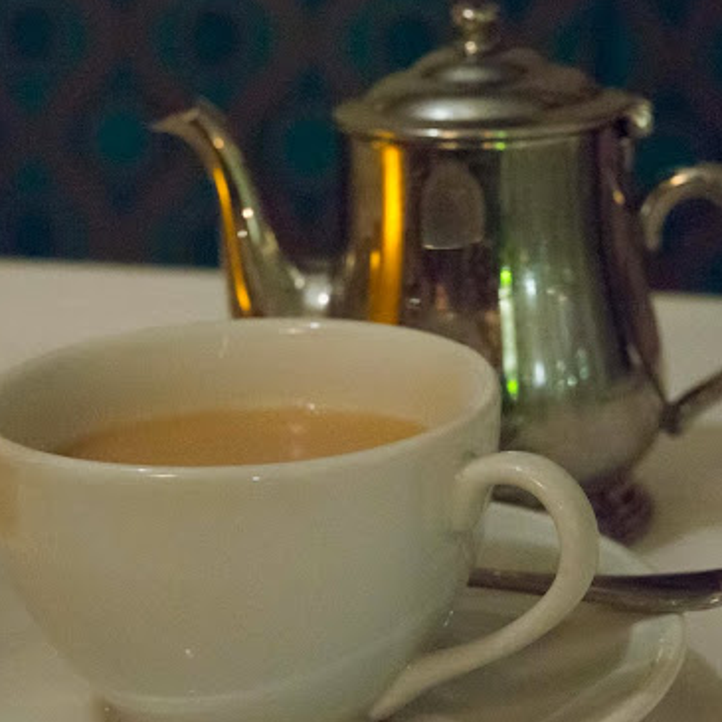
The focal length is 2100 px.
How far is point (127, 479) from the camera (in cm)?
37.1
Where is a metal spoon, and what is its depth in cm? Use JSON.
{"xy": [635, 588], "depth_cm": 42.3}
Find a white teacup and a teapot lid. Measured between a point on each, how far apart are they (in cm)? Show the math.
White teacup: pixel (262, 541), depth ≈ 37.2 cm
Teapot lid: pixel (485, 95), depth ≈ 47.4 cm
Offset across the image ≈ 10.5 cm
Depth offset = 47.4 - 37.2 = 10.2 cm
Distance = sqrt(offset across the image^2 + depth offset^2) = sqrt(10.5^2 + 10.2^2) = 14.6 cm
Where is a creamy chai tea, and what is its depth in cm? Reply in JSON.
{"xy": [242, 438], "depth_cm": 43.2}
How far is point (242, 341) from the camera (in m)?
0.449
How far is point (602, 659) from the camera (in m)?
0.413
